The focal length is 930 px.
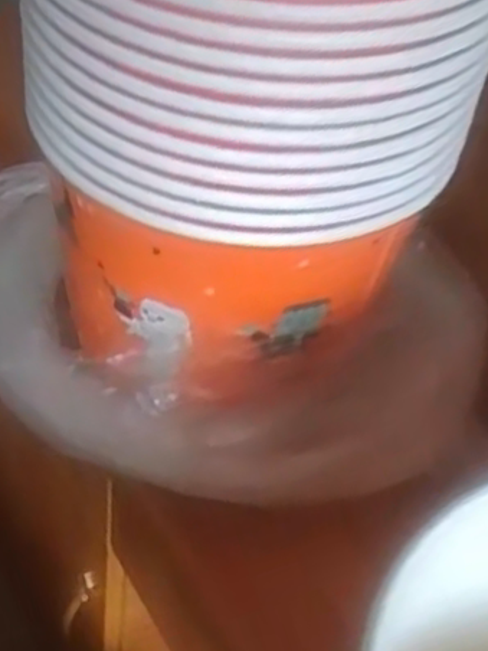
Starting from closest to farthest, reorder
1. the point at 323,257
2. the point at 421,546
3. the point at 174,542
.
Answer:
the point at 421,546
the point at 323,257
the point at 174,542

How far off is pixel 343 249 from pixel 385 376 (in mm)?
81

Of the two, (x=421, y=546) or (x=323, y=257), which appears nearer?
(x=421, y=546)

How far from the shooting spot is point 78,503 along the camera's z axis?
1.146 m

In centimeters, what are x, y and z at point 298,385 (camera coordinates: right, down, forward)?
(2.1, 2.4, 37.1)

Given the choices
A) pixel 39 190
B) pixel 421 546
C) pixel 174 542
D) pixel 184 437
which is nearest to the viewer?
pixel 421 546

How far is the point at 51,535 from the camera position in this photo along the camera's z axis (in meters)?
1.149

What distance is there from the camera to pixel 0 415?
3.629 feet

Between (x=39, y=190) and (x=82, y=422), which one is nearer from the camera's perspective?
(x=82, y=422)

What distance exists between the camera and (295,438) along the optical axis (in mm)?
373

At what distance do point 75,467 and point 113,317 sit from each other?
2.650 feet

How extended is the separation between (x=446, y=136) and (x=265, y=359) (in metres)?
0.104

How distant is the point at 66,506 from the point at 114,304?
0.840 metres

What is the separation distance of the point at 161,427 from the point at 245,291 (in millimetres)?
69

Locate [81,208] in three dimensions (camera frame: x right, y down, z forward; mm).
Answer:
(-58, -41, 329)

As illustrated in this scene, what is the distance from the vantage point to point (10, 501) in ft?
3.742

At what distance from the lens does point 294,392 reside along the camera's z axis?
371 mm

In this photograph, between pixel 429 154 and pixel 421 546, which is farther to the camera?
pixel 429 154

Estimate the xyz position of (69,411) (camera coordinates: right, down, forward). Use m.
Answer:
(-0.073, 0.036, 0.383)

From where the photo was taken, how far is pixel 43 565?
3.768 feet

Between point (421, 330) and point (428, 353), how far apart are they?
0.010 m

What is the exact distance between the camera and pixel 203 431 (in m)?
0.364

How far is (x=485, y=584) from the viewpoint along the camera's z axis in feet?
0.907
